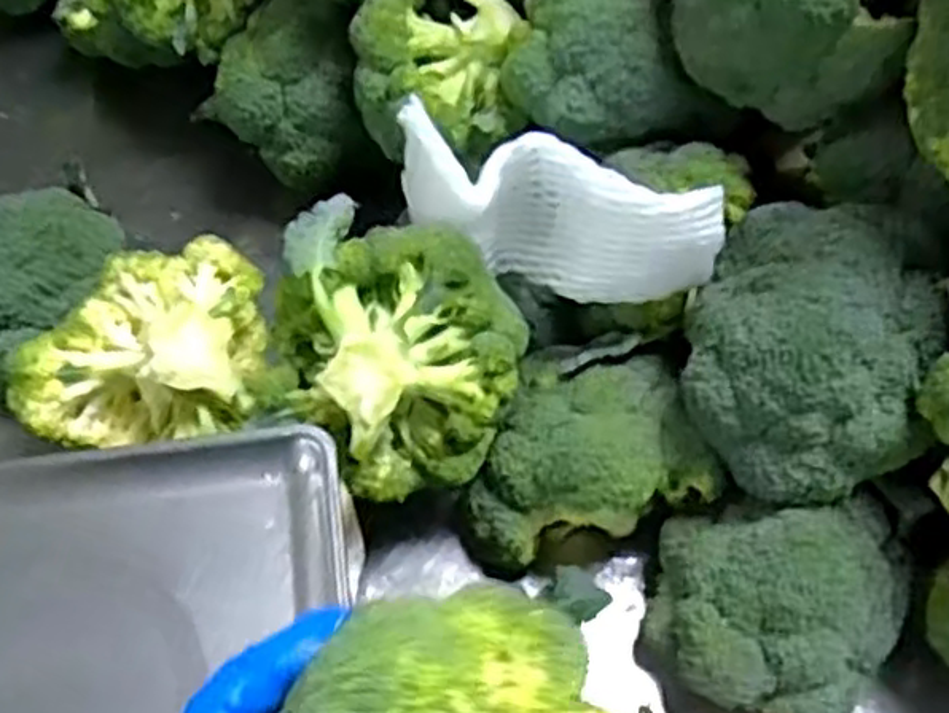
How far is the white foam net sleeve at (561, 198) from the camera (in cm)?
50.4
